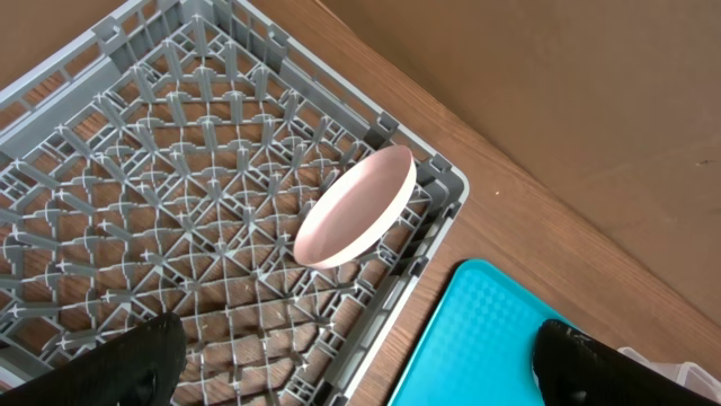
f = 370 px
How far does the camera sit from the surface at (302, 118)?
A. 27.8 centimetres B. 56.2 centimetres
B
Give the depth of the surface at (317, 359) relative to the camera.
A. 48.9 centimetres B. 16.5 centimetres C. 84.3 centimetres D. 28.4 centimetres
A
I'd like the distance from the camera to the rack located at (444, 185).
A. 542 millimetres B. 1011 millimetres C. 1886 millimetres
A
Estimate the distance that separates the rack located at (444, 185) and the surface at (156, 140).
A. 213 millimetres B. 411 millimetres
B
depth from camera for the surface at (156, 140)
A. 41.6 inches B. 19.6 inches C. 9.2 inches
B
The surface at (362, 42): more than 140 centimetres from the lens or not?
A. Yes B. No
B
